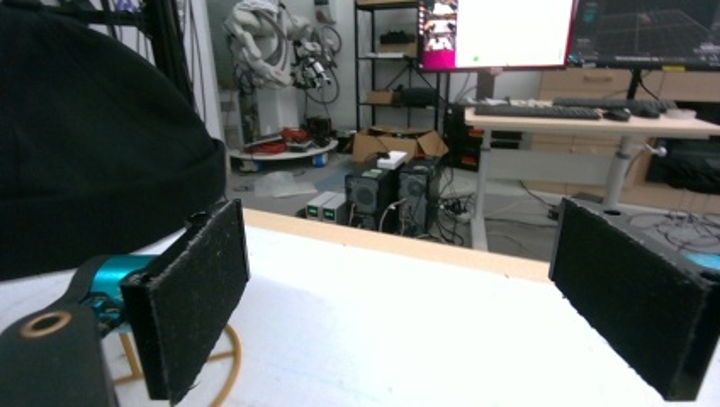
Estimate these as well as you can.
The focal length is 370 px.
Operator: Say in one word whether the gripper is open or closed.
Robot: Open
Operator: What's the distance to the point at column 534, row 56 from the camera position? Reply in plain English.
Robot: Approximately 155.0 centimeters.
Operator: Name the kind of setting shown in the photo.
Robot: A cluttered robotics lab
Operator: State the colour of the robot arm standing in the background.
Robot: The robot arm in the background is white.
